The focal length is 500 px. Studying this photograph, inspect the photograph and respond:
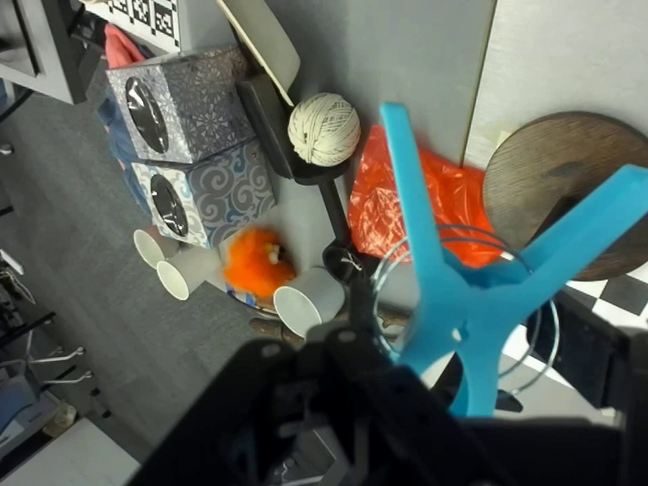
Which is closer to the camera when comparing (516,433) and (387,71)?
(516,433)

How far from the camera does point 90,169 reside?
2980mm

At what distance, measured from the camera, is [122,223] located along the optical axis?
3084 millimetres

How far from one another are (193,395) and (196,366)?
43.0 centimetres

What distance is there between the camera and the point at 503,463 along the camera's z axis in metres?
0.084

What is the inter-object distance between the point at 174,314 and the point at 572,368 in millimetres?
3315

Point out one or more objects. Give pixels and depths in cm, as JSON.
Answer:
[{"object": "splayed legs", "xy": [599, 221], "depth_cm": 15.1}]

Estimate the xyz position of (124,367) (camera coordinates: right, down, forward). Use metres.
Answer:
(-1.743, 1.095, 4.481)

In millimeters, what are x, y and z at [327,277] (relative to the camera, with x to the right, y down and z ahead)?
(5, 51, 732)

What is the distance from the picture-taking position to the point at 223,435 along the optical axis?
0.299 ft

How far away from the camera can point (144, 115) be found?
2.008 ft

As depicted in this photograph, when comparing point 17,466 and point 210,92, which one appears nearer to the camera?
point 210,92

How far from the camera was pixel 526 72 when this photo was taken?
0.442 m

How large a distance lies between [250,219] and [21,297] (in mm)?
5460

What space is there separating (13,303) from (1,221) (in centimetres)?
109.3

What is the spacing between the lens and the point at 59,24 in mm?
952

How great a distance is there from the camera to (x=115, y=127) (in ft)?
2.648
